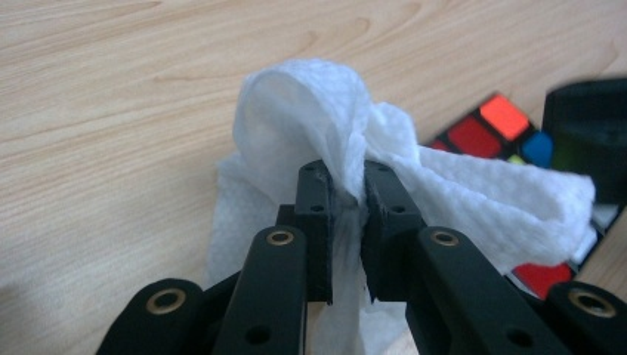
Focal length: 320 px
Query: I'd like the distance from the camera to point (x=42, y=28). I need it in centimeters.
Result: 16.7
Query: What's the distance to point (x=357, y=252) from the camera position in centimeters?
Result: 8.3
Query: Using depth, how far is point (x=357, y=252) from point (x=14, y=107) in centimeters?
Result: 16.7
